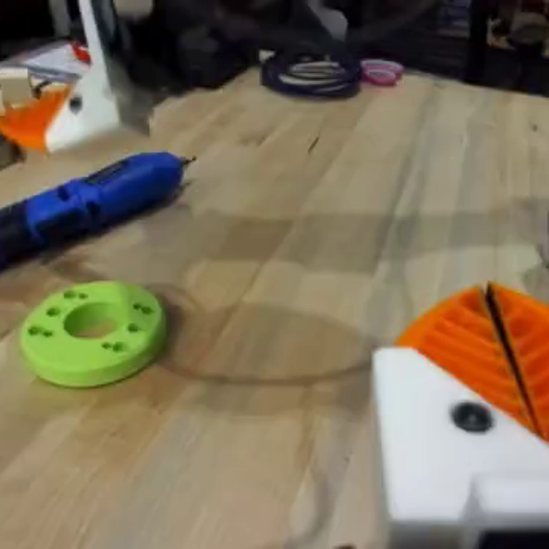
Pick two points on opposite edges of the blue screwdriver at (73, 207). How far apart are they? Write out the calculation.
Physical size ≈ 4.5 cm
Endpoints: (63, 183), (85, 235)
Size in the image = √((85 − 63)² + (235 − 183)²) = 56 px
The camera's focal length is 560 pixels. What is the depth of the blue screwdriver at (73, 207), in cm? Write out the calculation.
Depth = focal length × physical size / size in the image = 560 × 4.5 / 56 = 45.0 cm
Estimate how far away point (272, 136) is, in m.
0.676
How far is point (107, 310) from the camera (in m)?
0.384
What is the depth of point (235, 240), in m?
0.492
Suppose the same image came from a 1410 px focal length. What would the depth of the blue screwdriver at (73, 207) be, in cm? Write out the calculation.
Depth = focal length × physical size / size in the image = 1410 × 4.5 / 56 = 113.3 cm
